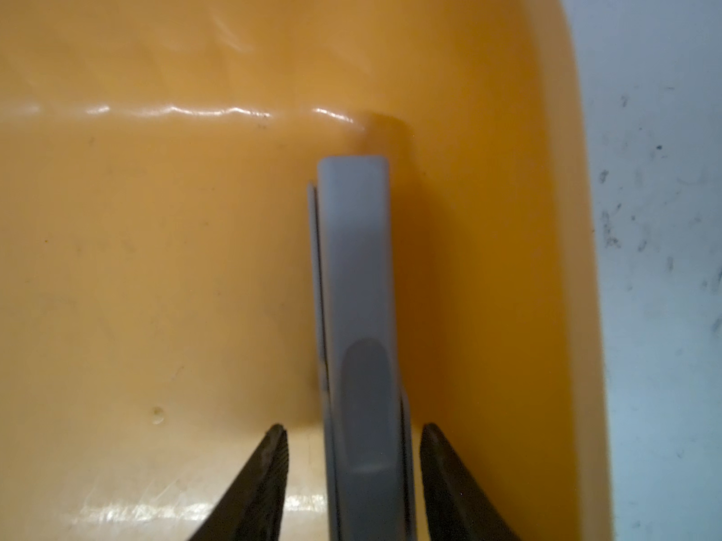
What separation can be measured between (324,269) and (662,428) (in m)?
0.169

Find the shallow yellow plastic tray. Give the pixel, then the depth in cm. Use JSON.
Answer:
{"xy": [110, 234], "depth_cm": 10.7}

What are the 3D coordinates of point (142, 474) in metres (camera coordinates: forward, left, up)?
(0.108, 0.079, -0.069)

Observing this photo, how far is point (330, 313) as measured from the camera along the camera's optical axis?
8.4cm

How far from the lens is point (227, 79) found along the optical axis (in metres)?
0.101

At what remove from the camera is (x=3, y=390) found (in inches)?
4.04

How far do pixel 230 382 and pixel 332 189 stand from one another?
0.256 ft

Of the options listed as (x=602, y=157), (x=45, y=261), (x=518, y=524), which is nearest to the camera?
(x=518, y=524)

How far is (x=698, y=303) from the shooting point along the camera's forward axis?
0.142m

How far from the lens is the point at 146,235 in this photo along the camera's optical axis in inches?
4.26

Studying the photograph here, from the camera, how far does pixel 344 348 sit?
3.31 inches

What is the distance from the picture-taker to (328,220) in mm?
83

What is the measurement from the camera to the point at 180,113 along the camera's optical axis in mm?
108

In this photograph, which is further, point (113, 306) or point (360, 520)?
point (113, 306)

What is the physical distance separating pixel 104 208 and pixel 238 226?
4.7 centimetres

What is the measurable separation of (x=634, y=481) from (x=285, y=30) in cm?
21.4

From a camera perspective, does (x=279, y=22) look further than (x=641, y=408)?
No

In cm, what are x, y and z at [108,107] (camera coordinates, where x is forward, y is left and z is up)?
(10.3, 8.8, 5.3)

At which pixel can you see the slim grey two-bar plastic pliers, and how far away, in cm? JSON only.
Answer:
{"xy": [353, 262], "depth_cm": 8.4}
